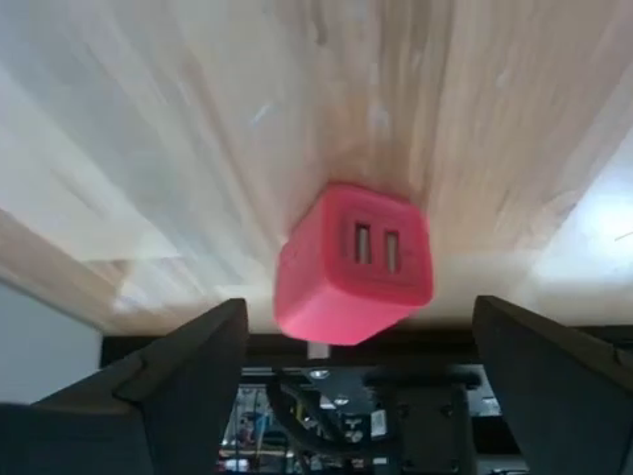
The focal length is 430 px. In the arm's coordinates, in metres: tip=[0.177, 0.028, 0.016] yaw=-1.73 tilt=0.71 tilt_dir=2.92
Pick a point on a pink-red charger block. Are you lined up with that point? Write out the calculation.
Pink-red charger block: at (355, 264)
Spot straight below the gripper: (366, 307)
Gap right in the image ~ -0.003 m
Gap up in the image ~ 0.009 m
Image right, in the arm's axes = (cos(yaw), sin(yaw)) = (cos(-1.73), sin(-1.73)) = (-0.159, -0.987)
Image up, in the arm's axes = (-sin(yaw), cos(yaw)) = (0.987, -0.159)
Move = gap right * image right + gap up * image up = -0.003 * (-0.159, -0.987) + 0.009 * (0.987, -0.159) = (0.009, 0.002) m
New position = tip + move = (0.177, 0.028) + (0.009, 0.002) = (0.186, 0.030) m
Distance to move = sqrt(0.009**2 + 0.002**2) = 0.009 m
Lined up (within 0.02 m)? 0.009 < 0.02, so yes
